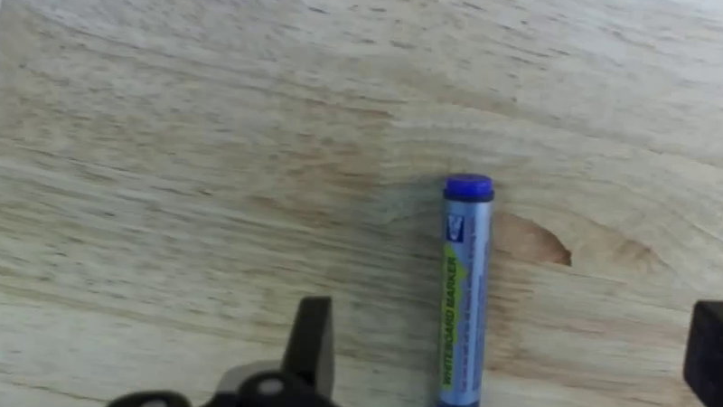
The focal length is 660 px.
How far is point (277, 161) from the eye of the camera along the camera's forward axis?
0.251 metres

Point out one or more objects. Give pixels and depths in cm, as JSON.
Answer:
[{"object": "marker", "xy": [462, 314], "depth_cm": 24.5}, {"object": "wooden table", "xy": [79, 152], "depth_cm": 25.1}]

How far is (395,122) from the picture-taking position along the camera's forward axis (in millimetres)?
247

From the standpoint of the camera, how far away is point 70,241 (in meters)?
0.259

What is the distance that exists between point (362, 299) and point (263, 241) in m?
0.045

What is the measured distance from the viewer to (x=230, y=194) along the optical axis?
0.833 ft

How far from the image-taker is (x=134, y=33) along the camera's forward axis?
0.791ft

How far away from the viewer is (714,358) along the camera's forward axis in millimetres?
143

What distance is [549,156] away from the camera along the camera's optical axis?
25.0 cm

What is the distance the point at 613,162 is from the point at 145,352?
0.199 metres

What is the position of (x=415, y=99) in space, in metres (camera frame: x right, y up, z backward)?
(0.020, 0.038, -0.245)

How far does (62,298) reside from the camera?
26.4 centimetres

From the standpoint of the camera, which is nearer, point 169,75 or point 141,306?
point 169,75

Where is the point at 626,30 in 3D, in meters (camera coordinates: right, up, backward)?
(0.095, 0.062, -0.239)

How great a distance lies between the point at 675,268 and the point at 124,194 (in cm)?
21.7

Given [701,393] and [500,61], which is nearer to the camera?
[701,393]

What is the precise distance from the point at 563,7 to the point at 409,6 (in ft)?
0.179

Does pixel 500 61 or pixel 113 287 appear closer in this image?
pixel 500 61
